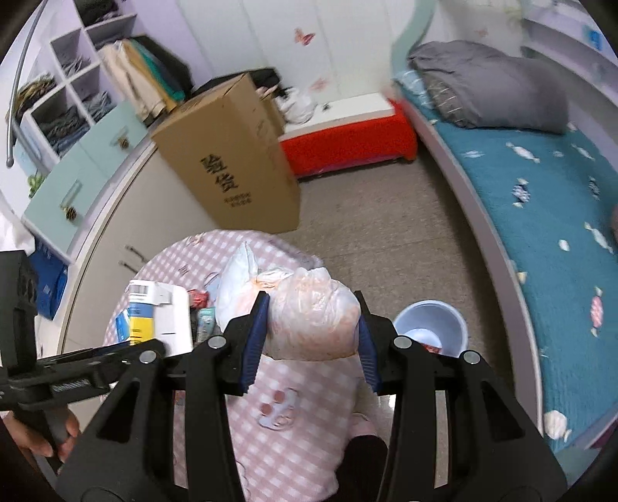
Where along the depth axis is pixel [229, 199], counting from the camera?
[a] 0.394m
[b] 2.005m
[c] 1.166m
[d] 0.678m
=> [c]
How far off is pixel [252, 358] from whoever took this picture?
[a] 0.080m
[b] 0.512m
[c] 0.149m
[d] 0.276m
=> [a]
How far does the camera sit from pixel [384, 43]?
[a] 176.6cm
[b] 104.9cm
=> [b]
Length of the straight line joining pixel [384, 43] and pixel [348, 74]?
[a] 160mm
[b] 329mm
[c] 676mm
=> [b]
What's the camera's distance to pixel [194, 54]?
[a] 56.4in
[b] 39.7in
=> [b]
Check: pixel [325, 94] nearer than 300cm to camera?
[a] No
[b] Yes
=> [b]
